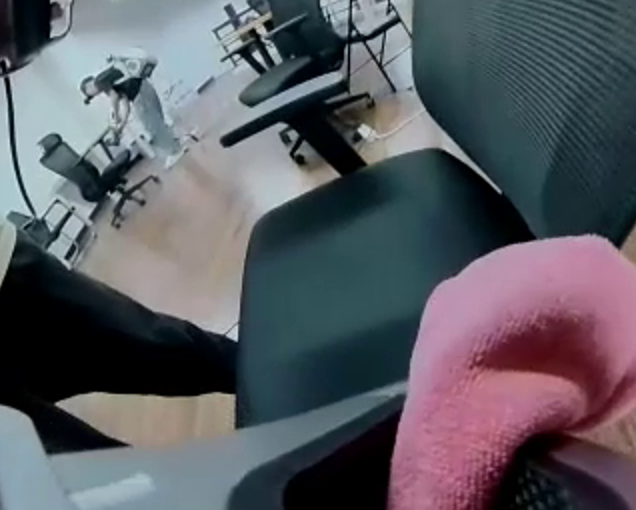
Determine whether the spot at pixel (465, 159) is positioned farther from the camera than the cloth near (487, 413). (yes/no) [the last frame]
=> Yes
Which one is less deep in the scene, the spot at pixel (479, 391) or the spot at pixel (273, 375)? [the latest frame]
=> Should be the spot at pixel (479, 391).
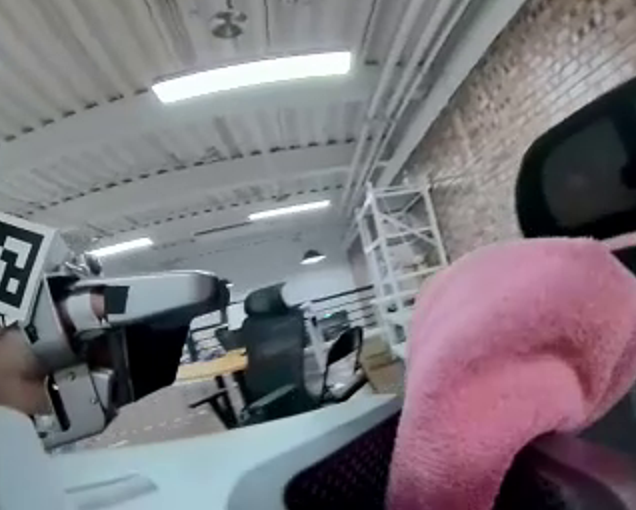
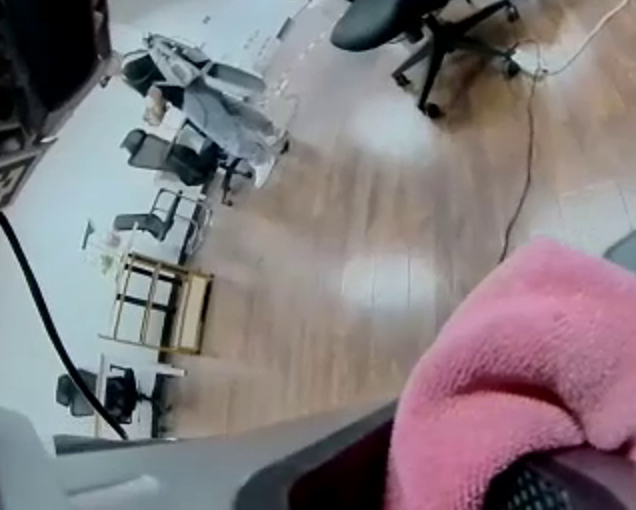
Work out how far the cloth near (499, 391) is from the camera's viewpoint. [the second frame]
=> Depth: 6.0 cm.
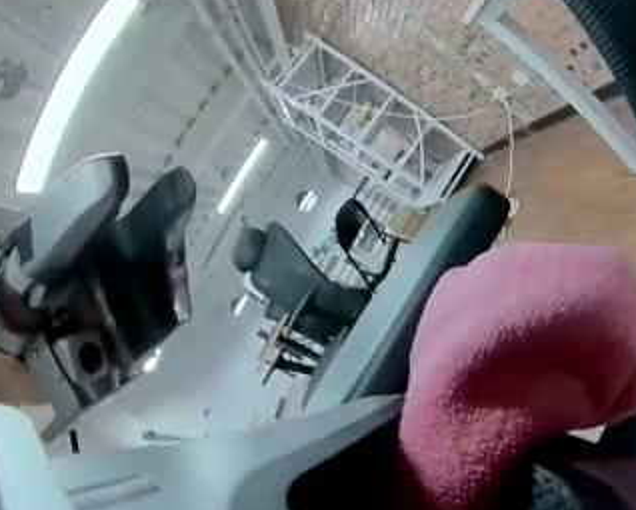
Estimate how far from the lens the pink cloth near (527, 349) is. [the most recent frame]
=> 6.0 cm, roughly.
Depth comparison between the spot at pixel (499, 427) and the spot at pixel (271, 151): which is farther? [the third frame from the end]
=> My answer is the spot at pixel (271, 151).
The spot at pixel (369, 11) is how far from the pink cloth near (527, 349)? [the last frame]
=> 223.2 cm
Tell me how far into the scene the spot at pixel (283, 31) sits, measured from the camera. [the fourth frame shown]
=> Depth: 269.2 cm.
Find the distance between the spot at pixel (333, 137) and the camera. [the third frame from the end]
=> Close to 377.9 cm.
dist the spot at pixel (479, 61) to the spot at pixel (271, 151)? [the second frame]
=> About 280.1 cm apart.
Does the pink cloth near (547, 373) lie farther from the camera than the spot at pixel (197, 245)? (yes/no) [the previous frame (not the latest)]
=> No
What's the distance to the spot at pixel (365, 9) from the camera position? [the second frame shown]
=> Roughly 181.2 cm from the viewpoint.
